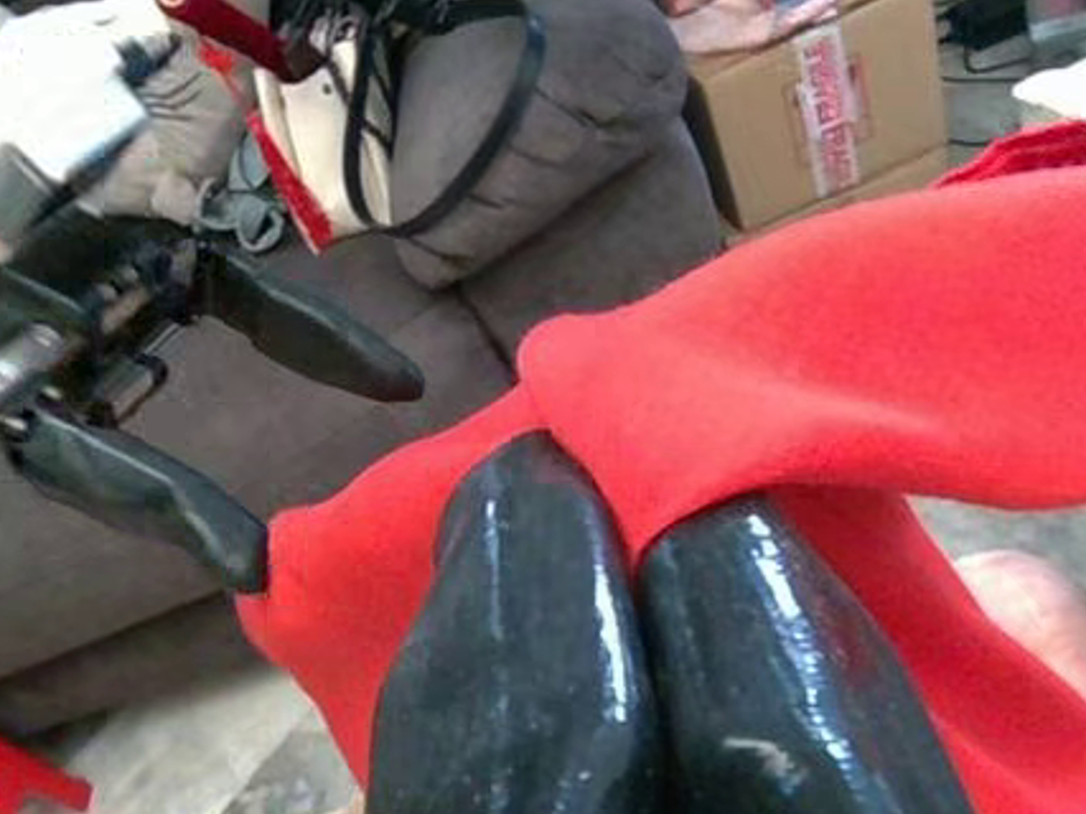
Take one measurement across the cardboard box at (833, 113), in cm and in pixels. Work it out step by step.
Physical size: about 16.4 cm
Edges: (796, 33), (864, 181)
Size in the image = sqrt((864 - 796)^2 + (181 - 33)^2) = 163 px
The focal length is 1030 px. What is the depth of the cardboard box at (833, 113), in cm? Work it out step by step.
Depth = focal length * physical size / size in the image = 1030 * 16.4 / 163 = 103.6 cm
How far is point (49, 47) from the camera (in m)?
0.26
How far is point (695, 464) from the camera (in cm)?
7.2
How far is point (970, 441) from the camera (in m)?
0.08
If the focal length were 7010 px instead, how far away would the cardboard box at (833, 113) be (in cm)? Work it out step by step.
Depth = focal length * physical size / size in the image = 7010 * 16.4 / 163 = 705.3 cm
